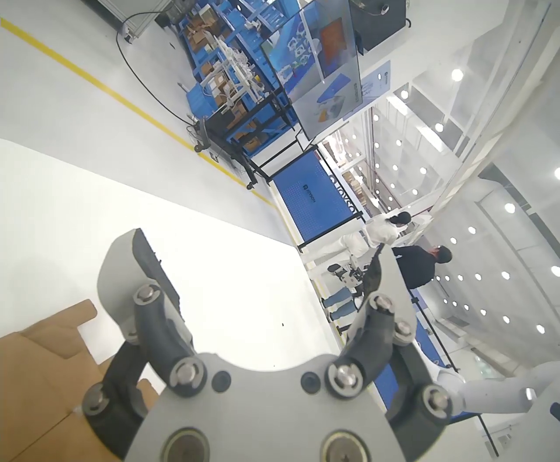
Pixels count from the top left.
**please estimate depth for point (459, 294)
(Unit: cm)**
544.5 cm

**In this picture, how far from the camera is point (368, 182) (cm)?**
582.6 cm

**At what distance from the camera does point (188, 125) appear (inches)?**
90.5 in

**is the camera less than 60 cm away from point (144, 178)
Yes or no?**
no

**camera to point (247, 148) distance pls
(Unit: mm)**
3286 mm

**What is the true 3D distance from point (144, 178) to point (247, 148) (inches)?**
90.0 in

